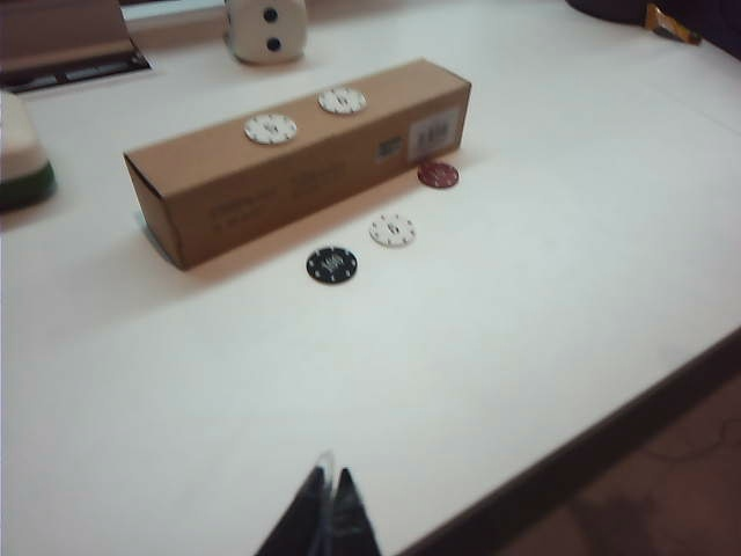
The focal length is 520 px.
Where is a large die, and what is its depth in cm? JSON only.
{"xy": [266, 28], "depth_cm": 58.4}
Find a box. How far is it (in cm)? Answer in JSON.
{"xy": [214, 190], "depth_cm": 36.2}
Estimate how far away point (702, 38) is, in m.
0.752
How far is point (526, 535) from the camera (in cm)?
99.9
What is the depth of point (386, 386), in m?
0.332
